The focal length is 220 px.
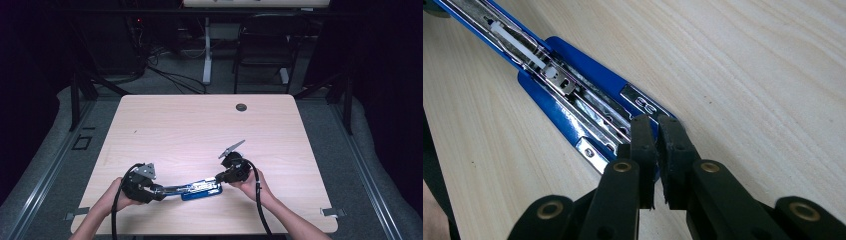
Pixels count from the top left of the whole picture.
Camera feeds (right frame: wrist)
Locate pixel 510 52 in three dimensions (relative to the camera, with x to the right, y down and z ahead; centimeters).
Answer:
(-8.0, -4.3, 13.9)

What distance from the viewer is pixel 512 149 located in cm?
16.6

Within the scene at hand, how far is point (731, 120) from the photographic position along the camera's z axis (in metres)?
0.13

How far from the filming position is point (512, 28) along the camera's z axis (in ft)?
0.53

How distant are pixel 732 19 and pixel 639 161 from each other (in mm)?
128

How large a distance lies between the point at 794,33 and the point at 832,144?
0.230 ft

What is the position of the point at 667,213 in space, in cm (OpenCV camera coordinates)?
(2.0, 5.5, 12.6)

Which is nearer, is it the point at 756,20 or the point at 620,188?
the point at 620,188

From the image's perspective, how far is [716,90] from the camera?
13.8 centimetres

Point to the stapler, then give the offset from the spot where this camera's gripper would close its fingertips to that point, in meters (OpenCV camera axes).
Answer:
(573, 100), offset (-0.049, -0.019, 0.030)

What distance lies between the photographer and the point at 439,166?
0.19m

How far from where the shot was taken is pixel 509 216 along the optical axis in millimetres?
152

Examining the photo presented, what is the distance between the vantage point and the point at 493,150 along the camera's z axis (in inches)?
6.70

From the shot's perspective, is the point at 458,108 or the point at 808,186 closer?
the point at 808,186

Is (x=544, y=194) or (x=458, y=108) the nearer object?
(x=544, y=194)

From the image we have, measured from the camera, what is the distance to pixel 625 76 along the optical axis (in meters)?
0.16

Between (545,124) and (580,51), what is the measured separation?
0.06m

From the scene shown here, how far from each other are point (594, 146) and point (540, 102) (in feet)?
0.21
